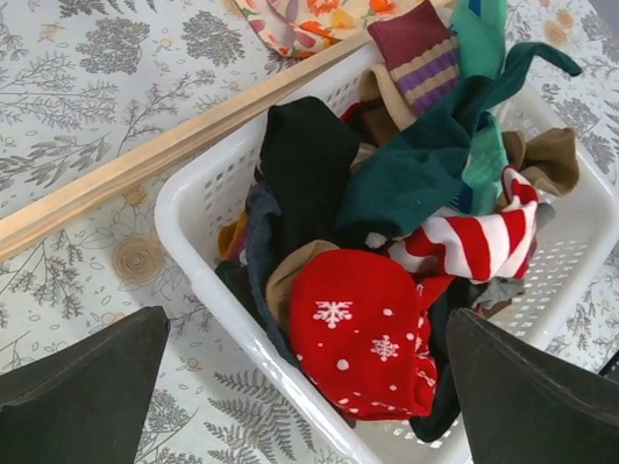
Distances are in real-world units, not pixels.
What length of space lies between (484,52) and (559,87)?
0.29 m

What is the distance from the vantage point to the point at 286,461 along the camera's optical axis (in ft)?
1.26

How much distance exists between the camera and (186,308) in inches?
15.66

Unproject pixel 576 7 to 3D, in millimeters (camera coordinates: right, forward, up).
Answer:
(376, 707, 316)

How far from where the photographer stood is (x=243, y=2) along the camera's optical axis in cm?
51.4

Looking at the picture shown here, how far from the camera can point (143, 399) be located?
13.0 cm

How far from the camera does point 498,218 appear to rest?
294 millimetres

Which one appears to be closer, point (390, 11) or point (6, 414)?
point (6, 414)

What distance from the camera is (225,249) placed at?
404 mm

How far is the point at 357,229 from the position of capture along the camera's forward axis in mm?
328

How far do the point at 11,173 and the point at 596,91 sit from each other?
2.248 ft

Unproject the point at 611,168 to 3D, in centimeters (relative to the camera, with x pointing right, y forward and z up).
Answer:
(37.9, 62.3, 8.0)

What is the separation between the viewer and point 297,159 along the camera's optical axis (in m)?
0.34

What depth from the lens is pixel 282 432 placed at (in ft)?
1.28

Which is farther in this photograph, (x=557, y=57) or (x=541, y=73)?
(x=541, y=73)

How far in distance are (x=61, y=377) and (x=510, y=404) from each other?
0.286 feet

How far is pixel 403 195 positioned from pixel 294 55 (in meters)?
0.25

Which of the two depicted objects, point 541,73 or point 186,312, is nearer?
point 186,312

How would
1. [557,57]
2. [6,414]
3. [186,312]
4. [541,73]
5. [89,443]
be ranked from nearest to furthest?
[6,414] < [89,443] < [557,57] < [186,312] < [541,73]

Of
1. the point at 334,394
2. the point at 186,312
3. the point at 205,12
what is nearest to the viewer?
the point at 334,394

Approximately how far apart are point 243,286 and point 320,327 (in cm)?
6.2

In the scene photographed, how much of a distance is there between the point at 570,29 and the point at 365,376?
2.056 feet

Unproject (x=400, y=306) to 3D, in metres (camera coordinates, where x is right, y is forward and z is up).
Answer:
(0.054, 0.293, -0.044)
